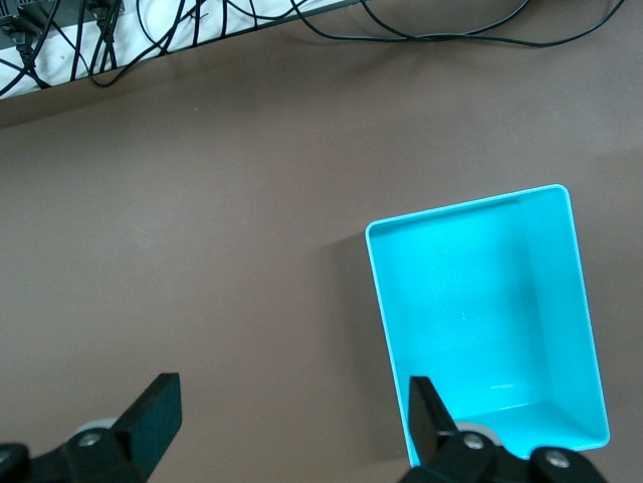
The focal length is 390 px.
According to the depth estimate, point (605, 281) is 551 mm from the camera.
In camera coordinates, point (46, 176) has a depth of 576 mm.
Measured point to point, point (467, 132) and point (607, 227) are 241 mm apart.
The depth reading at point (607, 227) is 549 mm.
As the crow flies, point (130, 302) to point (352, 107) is 435 mm.
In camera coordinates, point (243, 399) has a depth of 575 mm.
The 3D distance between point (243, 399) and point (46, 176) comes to 445 mm.
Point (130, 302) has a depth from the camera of 578 mm.
